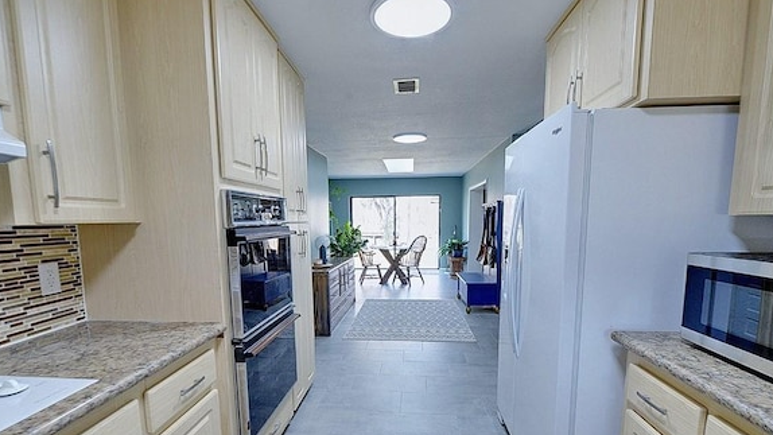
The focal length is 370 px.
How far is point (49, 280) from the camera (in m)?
1.421
